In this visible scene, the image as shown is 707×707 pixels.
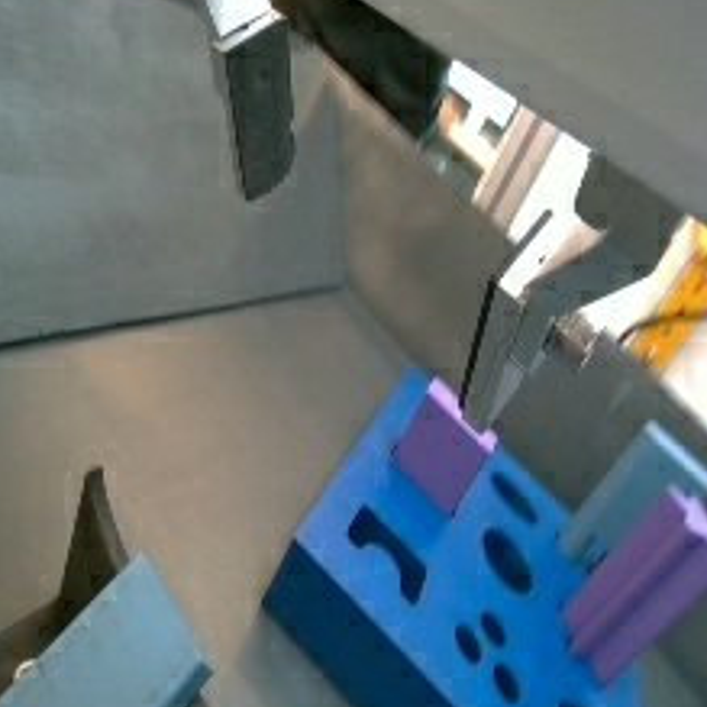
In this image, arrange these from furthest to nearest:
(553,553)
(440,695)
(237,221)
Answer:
(237,221) > (553,553) > (440,695)

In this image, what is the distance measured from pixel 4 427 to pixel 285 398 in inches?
8.16

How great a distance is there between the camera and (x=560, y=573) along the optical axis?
0.387 metres

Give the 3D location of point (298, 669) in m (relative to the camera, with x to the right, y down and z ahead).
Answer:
(-0.032, 0.137, 0.286)

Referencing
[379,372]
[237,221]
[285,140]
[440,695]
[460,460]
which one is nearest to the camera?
[285,140]

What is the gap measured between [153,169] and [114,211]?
0.048 m

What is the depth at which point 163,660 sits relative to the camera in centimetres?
16.9

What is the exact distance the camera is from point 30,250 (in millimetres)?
330

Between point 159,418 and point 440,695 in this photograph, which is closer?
point 440,695

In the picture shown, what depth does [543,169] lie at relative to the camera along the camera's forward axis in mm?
691

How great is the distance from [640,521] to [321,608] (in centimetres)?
20.9

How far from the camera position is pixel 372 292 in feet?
2.002

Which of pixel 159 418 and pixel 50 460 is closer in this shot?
pixel 50 460

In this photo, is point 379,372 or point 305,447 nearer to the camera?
point 305,447

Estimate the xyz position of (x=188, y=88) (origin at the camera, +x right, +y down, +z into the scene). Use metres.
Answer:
(-0.147, -0.177, 0.447)

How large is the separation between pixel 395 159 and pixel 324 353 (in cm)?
21.1

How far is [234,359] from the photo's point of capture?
0.430 meters

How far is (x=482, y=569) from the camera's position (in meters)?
0.341

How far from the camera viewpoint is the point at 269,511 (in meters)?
0.348

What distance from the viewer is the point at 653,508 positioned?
0.319 m

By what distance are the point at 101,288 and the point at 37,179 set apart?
0.224ft

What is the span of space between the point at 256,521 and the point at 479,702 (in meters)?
0.160

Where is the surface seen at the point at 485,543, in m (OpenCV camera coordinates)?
(0.101, 0.110, 0.386)
